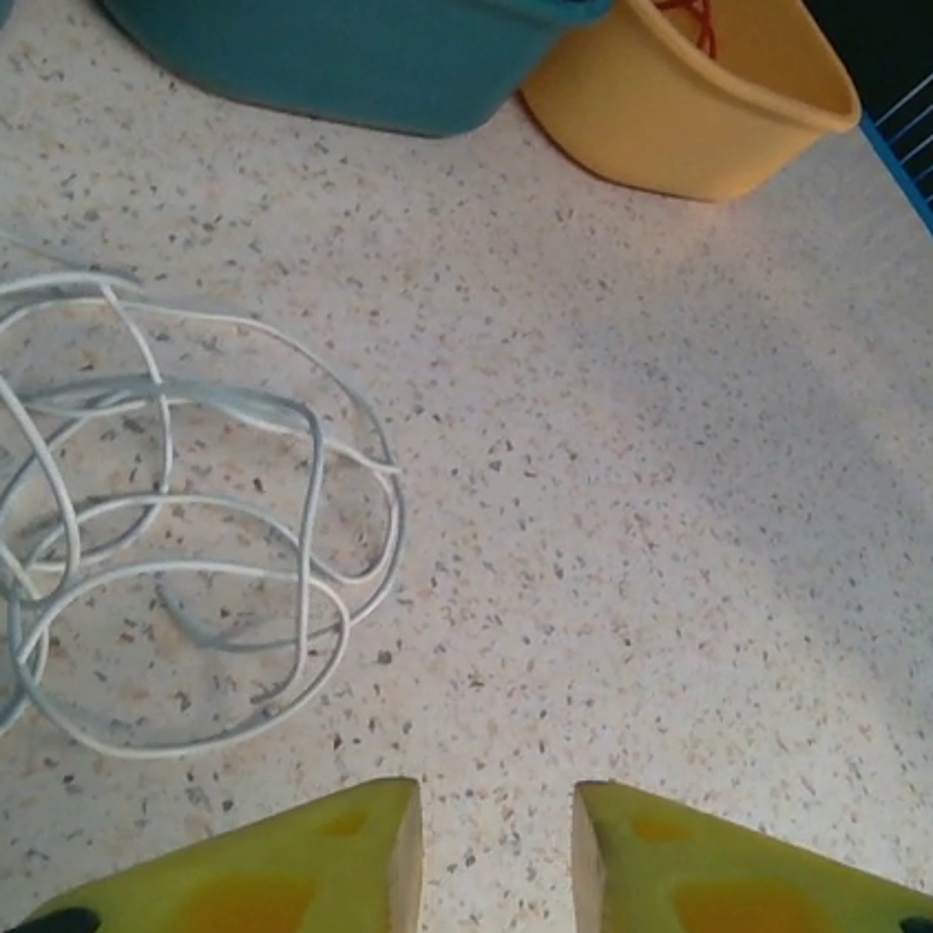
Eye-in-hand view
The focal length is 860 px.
**Which way should the wrist camera pan, left or right, to push the yellow bin at column 657, row 116 out of the image soonest?**
left

**Moving sideways at a steady speed, the yellow bin at column 657, row 116 would exit the picture slowest by heading which way, left or right?**
left

